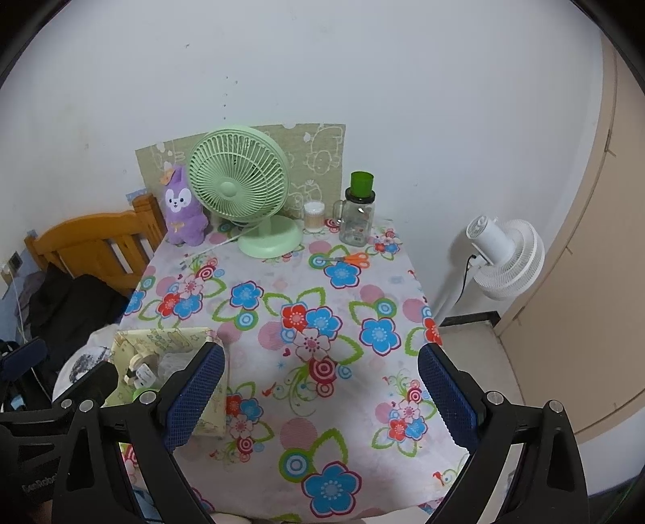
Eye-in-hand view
Query: Please tell me whether the spot at pixel (474,214) or the spot at pixel (354,435) is farther from the camera.
A) the spot at pixel (354,435)
B) the spot at pixel (474,214)
Result: B
Query: Please tell me whether the spot at pixel (373,95) or the spot at pixel (139,232) is farther from the camera.
A) the spot at pixel (139,232)
B) the spot at pixel (373,95)
Result: A
Query: Please tell me whether the spot at pixel (467,350) or the spot at pixel (309,142) is farther from the camera.
A) the spot at pixel (309,142)
B) the spot at pixel (467,350)
Result: B
Query: Estimate how far from the lens the spot at pixel (362,195) is.
A) 25.2 cm
B) 54.0 cm
C) 115.8 cm
Result: B
